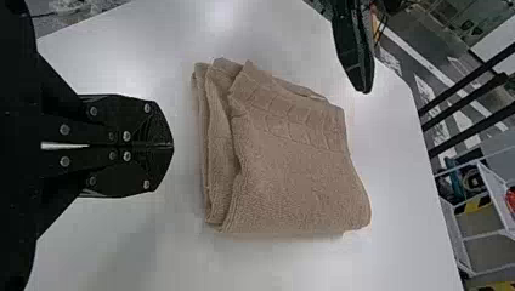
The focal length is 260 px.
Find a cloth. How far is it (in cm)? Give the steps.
Location: (281, 182)
Edges: (273, 78), (289, 233)
Apparent size = √((289 − 273)² + (233 − 78)²) = 156 px
Physical size ≈ 17.0 cm
Distance from the camera = focal length × physical size ÷ apparent size = 260 × 17.0 ÷ 156 = 28.3 cm
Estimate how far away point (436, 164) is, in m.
2.519
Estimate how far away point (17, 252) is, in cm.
9.4
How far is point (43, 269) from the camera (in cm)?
16.2
